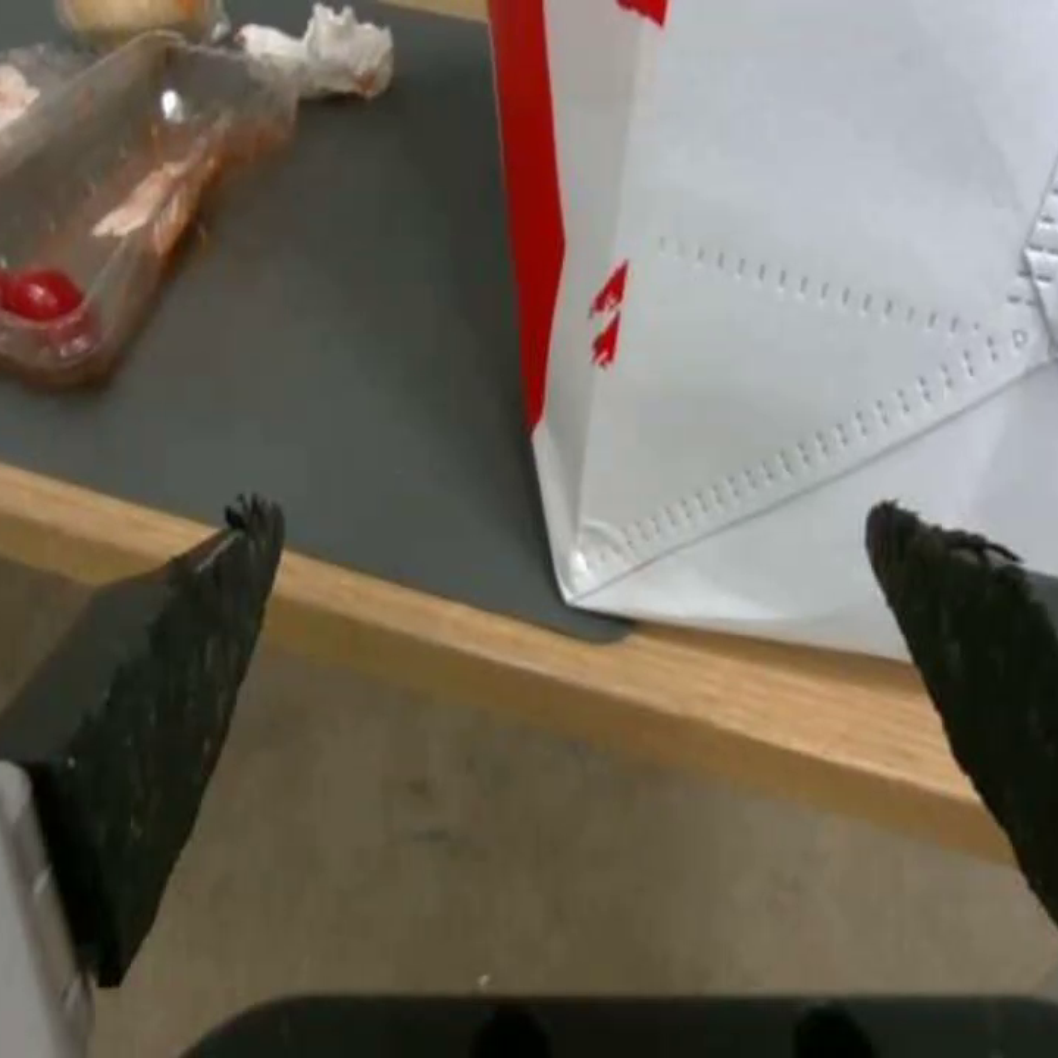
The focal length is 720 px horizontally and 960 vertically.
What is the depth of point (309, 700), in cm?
107.3
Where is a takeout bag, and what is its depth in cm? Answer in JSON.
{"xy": [870, 294], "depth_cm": 16.5}
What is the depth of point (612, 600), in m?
0.225
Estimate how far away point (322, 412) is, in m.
0.275
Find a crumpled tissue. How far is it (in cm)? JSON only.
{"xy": [322, 44], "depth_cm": 39.7}
